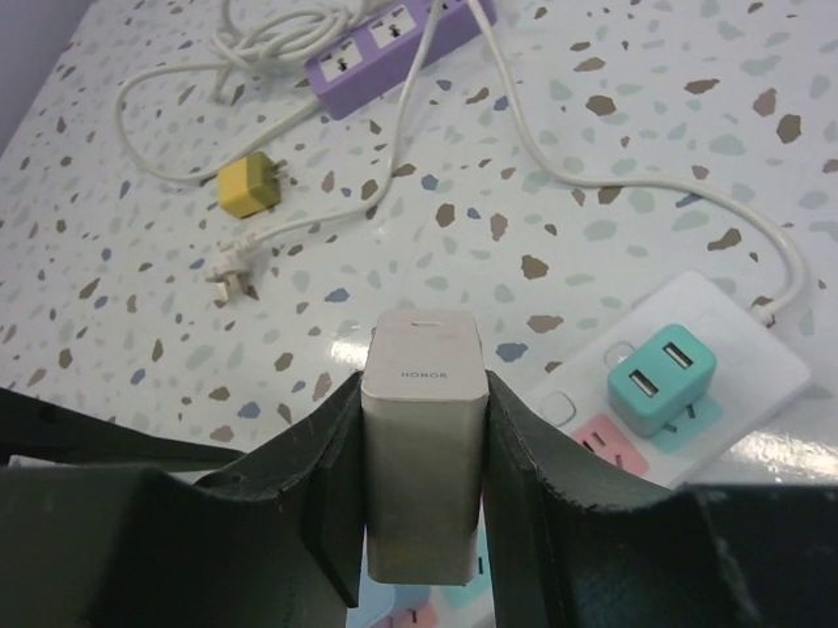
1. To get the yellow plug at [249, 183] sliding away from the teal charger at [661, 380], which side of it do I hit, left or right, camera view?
Right.
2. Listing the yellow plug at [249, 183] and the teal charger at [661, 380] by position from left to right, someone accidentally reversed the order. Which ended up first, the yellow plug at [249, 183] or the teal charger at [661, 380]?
The teal charger.
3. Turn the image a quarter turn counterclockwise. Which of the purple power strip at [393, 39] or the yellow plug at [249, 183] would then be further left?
The purple power strip.
